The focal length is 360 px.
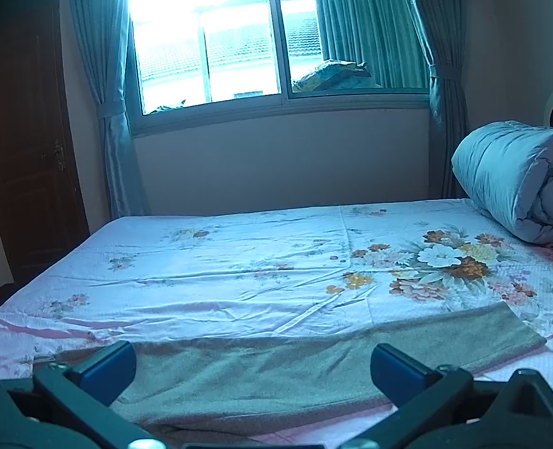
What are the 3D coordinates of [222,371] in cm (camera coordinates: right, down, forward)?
(-7.8, 21.6, 49.6)

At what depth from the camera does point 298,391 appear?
45.0 cm

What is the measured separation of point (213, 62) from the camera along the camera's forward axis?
176.5 centimetres

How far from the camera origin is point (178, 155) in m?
1.748

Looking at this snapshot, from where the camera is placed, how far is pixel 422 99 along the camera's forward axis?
161.4cm

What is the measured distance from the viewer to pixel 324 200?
1.748 metres

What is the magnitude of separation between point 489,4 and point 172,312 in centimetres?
202.7

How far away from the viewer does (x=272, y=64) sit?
1.748 meters

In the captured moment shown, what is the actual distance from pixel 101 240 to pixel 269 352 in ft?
3.028

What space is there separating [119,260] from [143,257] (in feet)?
0.248

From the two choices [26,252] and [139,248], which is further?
[26,252]

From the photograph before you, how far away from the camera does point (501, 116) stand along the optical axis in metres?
1.548

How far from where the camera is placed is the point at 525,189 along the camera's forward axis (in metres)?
0.746

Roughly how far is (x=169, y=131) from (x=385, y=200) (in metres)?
1.128

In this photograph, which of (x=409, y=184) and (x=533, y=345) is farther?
(x=409, y=184)

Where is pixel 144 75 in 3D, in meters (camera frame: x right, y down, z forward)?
(-0.716, -0.844, 1.796)

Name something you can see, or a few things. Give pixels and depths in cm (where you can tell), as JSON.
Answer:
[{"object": "rolled grey quilt", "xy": [542, 183], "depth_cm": 72.8}, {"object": "window", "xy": [254, 23]}]

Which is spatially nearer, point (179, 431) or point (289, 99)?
point (179, 431)
